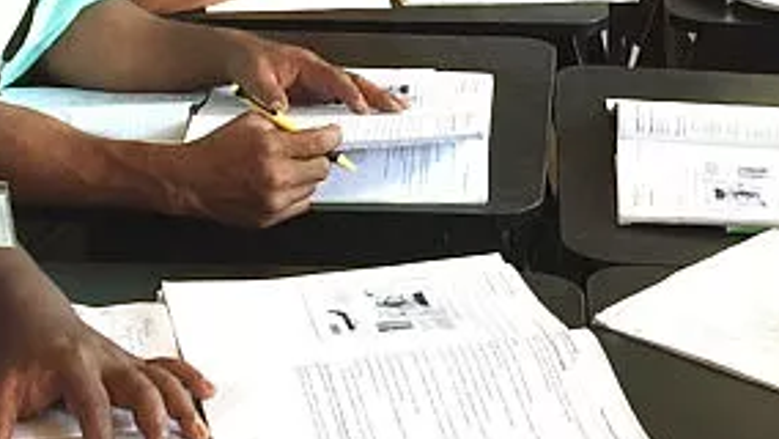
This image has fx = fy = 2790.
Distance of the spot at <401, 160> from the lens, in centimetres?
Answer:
241 cm
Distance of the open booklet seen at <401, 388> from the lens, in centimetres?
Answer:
199 cm
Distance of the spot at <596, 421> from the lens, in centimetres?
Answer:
197 cm
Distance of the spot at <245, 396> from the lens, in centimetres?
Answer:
199 cm
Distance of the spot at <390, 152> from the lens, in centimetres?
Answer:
243 cm
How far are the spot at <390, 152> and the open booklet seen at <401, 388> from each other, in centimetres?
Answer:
46 cm
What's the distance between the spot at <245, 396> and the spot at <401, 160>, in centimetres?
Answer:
46 cm
